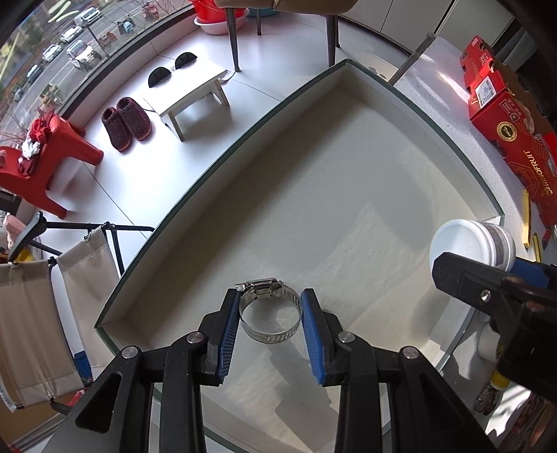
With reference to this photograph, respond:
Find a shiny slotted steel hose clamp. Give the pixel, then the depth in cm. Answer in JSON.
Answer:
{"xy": [270, 310], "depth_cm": 13.0}

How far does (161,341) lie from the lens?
0.419 ft

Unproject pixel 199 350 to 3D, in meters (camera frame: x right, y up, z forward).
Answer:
(-0.029, -0.046, 0.069)

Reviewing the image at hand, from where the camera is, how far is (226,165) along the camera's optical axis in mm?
128

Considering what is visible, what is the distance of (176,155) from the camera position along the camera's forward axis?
0.734 metres

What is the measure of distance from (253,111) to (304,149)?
74.1cm

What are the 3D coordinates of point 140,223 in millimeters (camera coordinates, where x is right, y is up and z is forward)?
(-492, 17, 683)

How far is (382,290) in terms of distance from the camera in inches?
5.49

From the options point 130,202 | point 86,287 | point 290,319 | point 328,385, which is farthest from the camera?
point 130,202

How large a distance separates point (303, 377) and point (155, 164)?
0.844m

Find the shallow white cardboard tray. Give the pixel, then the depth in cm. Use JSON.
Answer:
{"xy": [350, 72], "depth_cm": 15.3}

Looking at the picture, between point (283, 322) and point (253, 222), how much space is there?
6.7cm

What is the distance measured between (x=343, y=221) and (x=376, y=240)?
0.028 meters

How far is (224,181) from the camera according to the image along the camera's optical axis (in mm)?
140

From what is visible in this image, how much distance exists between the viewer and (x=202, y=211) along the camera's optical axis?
0.464 feet

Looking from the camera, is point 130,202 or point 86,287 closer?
point 86,287

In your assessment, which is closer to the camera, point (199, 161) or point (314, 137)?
point (314, 137)

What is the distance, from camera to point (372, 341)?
133mm

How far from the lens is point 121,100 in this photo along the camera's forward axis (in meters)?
0.659
